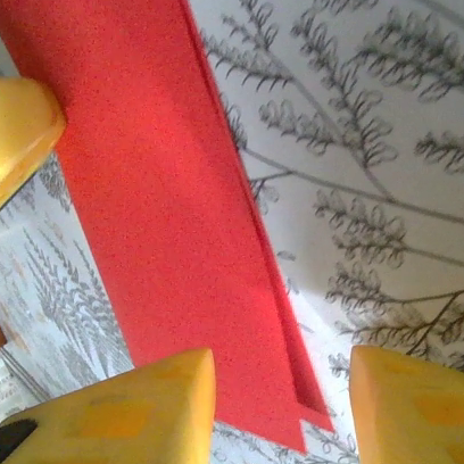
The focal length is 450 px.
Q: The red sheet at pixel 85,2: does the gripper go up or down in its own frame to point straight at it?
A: up
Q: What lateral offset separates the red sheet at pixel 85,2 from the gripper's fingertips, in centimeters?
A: 4.8 centimeters left
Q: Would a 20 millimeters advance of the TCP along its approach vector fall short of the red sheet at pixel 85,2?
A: yes
